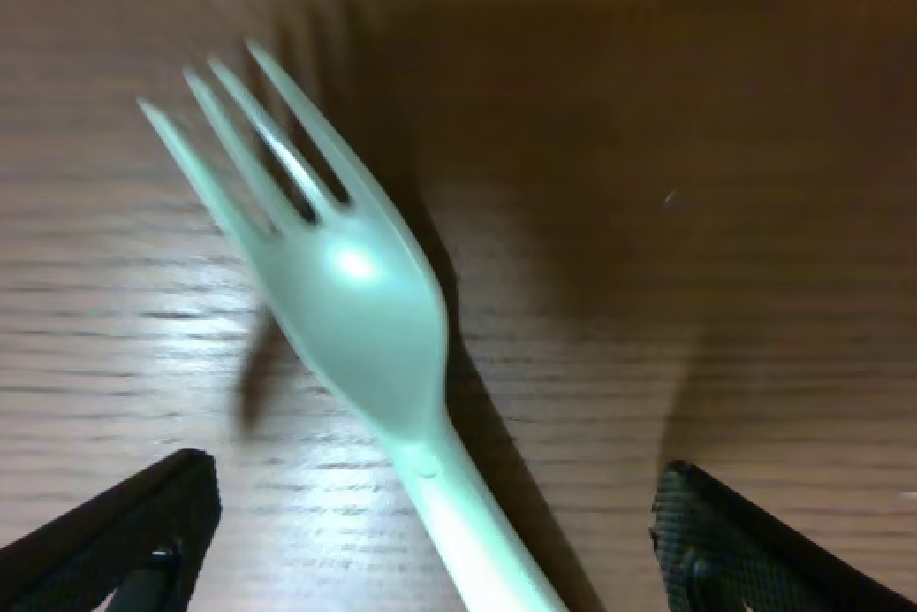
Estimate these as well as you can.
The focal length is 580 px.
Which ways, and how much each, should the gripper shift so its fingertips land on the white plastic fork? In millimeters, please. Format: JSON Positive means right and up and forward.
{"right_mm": -12, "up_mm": 35, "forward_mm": 7}
